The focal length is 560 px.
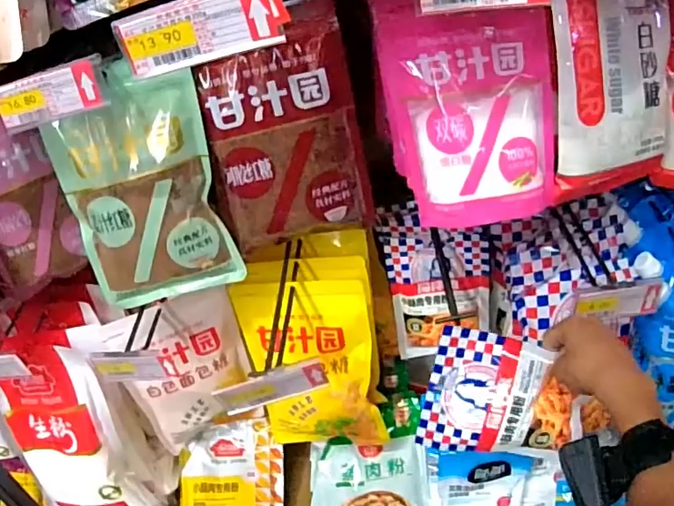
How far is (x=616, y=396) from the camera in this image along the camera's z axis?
388mm

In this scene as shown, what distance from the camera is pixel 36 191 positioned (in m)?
0.540

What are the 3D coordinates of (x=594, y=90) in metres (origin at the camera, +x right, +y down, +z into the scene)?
(0.229, -0.142, 0.443)

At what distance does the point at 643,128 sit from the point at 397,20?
9.94 inches

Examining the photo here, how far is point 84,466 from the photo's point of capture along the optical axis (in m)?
0.644

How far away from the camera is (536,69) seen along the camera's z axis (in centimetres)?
45.6

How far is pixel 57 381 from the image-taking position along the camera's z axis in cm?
61.5

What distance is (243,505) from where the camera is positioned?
2.400 ft

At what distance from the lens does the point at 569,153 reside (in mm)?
464

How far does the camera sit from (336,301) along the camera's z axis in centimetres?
63.2

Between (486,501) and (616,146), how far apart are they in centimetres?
46.9

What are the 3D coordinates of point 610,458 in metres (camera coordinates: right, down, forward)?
(0.212, 0.152, 0.369)

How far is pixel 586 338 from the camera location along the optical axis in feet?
1.457

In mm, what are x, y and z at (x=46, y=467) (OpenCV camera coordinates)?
(-395, 298, 657)
